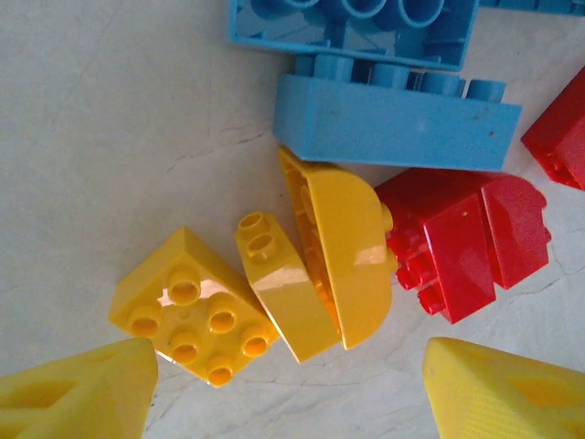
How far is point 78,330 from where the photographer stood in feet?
0.408

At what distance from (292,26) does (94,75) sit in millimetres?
56

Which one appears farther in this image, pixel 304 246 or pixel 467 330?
pixel 467 330

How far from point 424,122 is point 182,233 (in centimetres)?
7.7

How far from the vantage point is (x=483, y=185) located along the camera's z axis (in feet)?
0.353

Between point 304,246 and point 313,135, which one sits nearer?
point 313,135

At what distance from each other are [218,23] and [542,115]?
0.127m

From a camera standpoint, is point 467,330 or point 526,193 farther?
point 467,330

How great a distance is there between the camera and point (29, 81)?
0.092m

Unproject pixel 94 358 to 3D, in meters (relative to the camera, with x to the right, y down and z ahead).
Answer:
(-0.042, 0.030, 0.077)

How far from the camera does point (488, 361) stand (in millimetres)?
74

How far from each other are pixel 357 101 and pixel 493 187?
0.178 feet

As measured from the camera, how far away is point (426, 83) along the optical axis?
9.5 cm

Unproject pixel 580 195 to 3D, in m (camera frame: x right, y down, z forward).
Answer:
(0.137, -0.012, 0.165)

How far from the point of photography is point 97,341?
5.03 inches

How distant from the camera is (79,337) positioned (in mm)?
125

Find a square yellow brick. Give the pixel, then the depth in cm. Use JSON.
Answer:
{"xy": [193, 320], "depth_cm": 11.4}

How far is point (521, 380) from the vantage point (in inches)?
2.71
